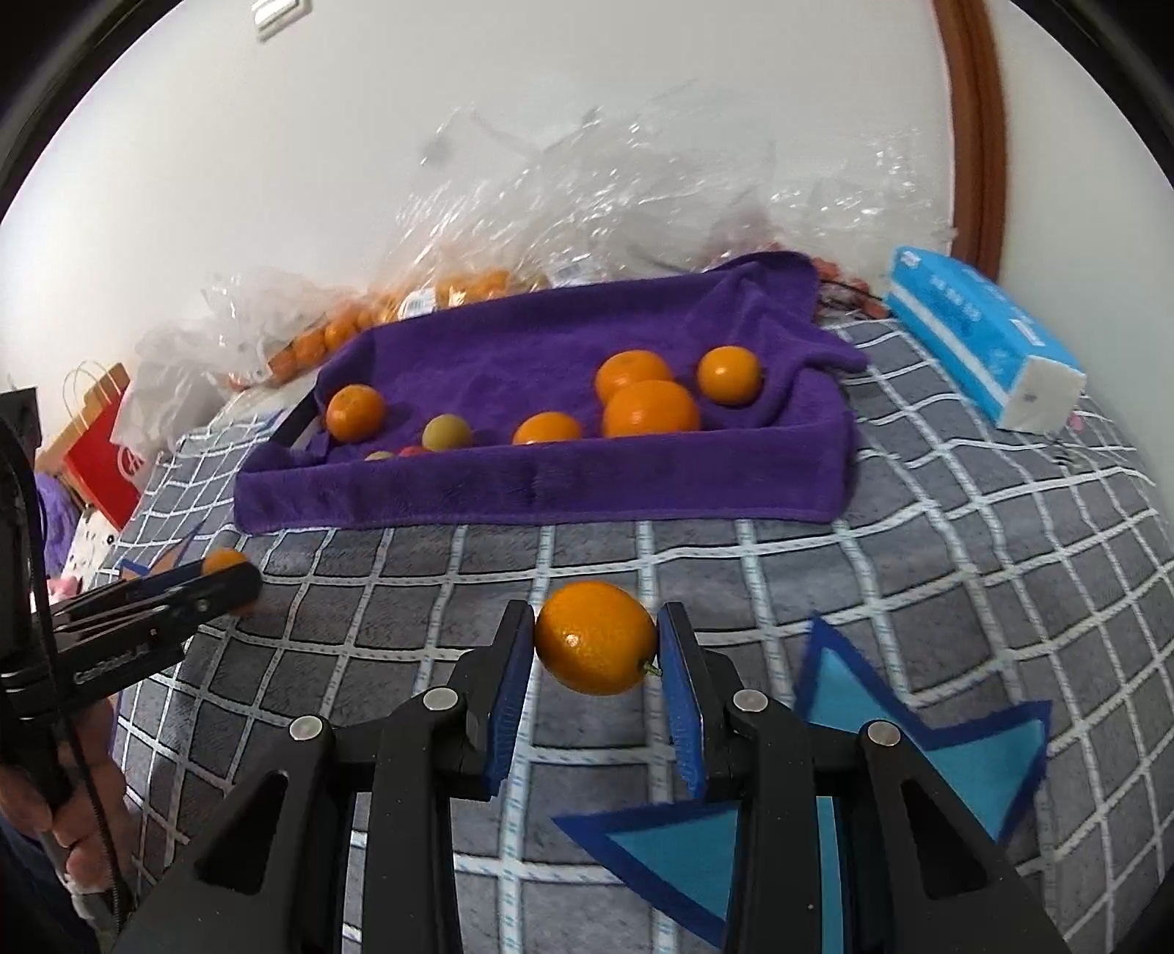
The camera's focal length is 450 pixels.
### Would choosing the small orange located at x=621, y=369 be an error if the request was for whichever of the small orange located at x=621, y=369 and the blue tissue pack is further left in the image?
no

### For an arm entering from the right edge of the camera's view, which of the blue tissue pack or the small orange located at x=621, y=369 is first in line?
the blue tissue pack

